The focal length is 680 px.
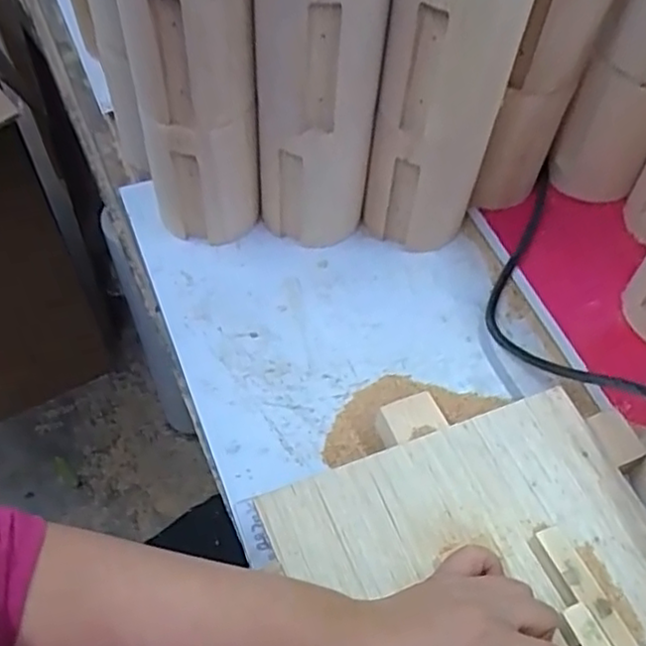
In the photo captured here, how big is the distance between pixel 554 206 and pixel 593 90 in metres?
0.08

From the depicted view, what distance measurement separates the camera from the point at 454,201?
0.54 metres

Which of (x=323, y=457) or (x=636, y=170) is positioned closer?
(x=323, y=457)

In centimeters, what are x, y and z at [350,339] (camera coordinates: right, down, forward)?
(1.9, 1.7, 50.5)

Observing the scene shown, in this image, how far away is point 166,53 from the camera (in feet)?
1.52

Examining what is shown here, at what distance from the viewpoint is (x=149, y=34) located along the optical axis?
0.45 m

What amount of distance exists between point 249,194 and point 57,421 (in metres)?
0.85

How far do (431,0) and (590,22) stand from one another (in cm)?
12.6

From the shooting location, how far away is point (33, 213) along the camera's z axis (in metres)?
0.92

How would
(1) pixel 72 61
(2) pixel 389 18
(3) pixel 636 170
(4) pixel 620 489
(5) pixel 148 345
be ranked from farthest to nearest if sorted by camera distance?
(5) pixel 148 345
(1) pixel 72 61
(3) pixel 636 170
(2) pixel 389 18
(4) pixel 620 489

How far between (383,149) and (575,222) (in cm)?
18.7

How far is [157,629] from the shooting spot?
27.3 centimetres

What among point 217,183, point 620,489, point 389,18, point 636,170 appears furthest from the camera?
point 636,170

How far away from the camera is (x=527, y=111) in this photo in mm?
533

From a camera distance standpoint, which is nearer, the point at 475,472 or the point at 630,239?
the point at 475,472

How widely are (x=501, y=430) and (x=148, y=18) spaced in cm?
32.0

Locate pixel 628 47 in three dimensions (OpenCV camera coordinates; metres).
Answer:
(0.208, -0.178, 0.536)

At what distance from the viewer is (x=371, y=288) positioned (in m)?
0.54

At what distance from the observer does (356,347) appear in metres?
0.50

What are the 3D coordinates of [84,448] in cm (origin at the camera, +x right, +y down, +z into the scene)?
(-43.4, 23.3, 120.3)

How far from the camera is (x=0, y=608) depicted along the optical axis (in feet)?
0.88

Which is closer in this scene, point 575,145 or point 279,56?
point 279,56

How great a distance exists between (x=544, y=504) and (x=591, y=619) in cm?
7.5
